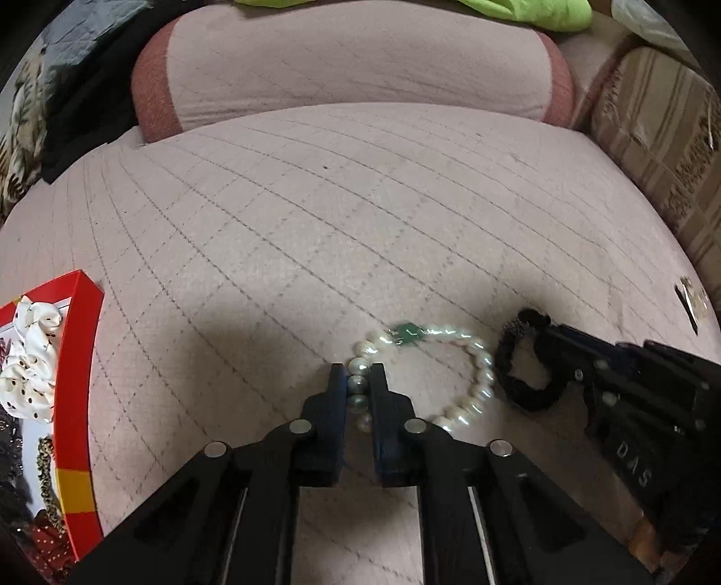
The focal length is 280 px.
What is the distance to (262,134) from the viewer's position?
23.9 cm

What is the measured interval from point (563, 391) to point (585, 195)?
0.242 m

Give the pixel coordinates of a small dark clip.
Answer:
[691,300]

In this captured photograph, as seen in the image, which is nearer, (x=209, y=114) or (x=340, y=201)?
(x=340, y=201)

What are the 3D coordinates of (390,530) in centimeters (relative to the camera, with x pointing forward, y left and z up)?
(8.9, -1.4, -9.9)

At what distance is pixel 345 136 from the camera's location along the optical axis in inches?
9.19

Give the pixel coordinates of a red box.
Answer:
(78, 359)

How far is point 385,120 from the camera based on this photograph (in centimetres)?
25.9

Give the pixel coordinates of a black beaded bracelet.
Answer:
(514, 355)

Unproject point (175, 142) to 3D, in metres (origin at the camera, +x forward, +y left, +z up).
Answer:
(0.254, 0.233, 0.203)

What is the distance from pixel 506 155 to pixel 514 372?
0.237 m

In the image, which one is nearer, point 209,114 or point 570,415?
point 570,415

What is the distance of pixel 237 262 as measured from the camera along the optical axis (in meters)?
0.154

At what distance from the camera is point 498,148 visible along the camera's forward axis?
24.3 centimetres

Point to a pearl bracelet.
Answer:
[472,387]

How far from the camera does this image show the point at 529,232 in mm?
178

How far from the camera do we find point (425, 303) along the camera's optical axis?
0.146 m

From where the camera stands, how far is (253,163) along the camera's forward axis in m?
0.209

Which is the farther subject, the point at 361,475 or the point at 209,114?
the point at 209,114

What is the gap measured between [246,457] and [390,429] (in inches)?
1.69

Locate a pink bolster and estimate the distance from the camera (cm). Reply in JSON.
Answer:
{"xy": [352, 66], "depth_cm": 27.7}

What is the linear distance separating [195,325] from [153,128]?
15.08 inches
